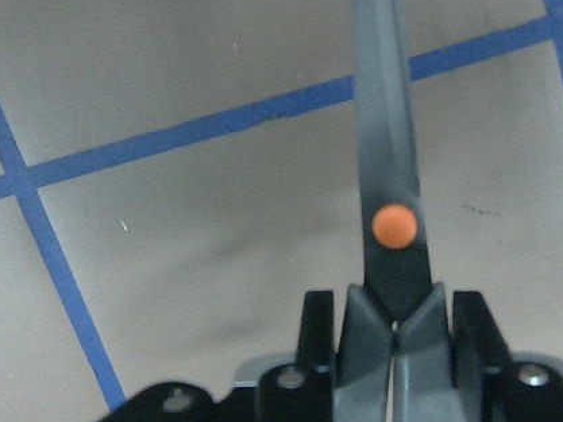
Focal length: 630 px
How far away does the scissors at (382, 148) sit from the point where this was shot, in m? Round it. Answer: 0.14 meters
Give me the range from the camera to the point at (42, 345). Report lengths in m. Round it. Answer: 0.31 meters
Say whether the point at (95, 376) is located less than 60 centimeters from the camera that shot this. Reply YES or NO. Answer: YES
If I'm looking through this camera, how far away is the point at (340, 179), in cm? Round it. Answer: 27 centimeters
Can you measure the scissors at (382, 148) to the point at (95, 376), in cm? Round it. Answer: 22 centimeters
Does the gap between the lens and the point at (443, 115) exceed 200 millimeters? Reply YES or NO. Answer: YES
